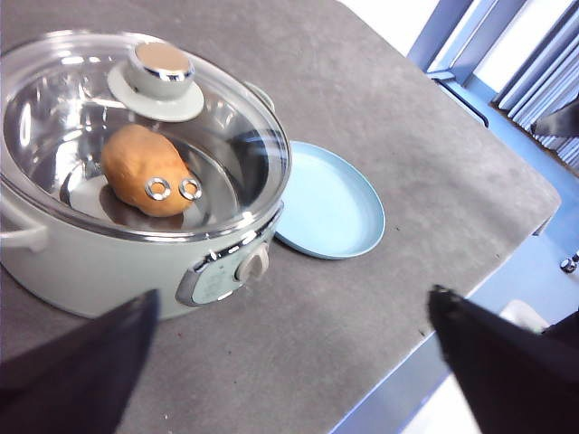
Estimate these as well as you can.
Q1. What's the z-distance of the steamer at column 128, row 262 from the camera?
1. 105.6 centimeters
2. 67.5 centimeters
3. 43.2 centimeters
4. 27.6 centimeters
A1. 4. 27.6 centimeters

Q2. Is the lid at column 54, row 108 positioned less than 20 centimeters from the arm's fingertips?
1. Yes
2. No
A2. 2. No

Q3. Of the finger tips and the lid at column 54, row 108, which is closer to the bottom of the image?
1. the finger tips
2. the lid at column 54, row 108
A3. 1. the finger tips

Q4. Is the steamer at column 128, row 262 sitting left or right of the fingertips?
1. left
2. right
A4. 1. left

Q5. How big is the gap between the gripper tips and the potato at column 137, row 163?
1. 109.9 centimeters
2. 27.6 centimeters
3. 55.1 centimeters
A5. 2. 27.6 centimeters

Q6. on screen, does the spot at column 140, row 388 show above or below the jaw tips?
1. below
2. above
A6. 1. below

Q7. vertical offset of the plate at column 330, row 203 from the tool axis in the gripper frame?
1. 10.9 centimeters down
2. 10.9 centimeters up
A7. 1. 10.9 centimeters down

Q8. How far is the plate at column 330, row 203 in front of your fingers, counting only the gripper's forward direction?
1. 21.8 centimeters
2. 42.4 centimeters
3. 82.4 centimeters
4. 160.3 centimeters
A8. 2. 42.4 centimeters

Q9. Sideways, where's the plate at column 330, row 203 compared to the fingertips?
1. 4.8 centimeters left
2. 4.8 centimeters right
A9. 2. 4.8 centimeters right

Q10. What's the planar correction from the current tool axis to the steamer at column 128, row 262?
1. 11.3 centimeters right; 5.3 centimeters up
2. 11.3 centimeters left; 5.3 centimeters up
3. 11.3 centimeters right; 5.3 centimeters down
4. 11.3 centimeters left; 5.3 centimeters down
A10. 4. 11.3 centimeters left; 5.3 centimeters down

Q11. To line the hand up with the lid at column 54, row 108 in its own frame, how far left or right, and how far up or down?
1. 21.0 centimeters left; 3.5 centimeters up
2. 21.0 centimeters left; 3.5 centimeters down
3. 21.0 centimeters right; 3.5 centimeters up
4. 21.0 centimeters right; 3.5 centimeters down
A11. 1. 21.0 centimeters left; 3.5 centimeters up

